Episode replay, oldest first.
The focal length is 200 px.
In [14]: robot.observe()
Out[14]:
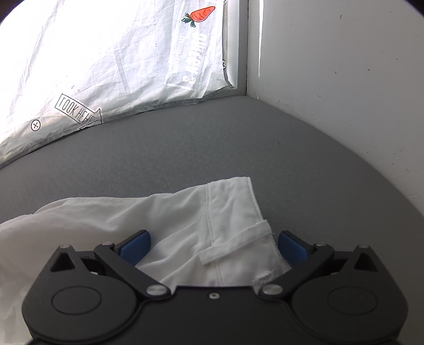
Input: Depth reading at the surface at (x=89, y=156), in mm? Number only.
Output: 261
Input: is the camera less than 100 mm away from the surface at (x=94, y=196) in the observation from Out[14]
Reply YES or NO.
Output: NO.
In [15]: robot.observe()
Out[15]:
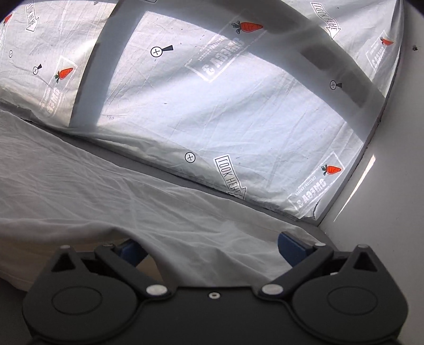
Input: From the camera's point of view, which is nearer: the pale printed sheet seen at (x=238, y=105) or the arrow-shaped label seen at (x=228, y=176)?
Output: pale printed sheet
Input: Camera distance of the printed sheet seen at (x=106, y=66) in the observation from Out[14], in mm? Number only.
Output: 315
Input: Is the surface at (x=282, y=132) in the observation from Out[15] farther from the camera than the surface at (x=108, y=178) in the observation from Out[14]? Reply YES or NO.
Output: YES.
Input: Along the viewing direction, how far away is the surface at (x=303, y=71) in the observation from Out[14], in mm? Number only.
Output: 286
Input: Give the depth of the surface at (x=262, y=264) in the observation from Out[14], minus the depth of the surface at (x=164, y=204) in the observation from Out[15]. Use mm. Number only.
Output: -232
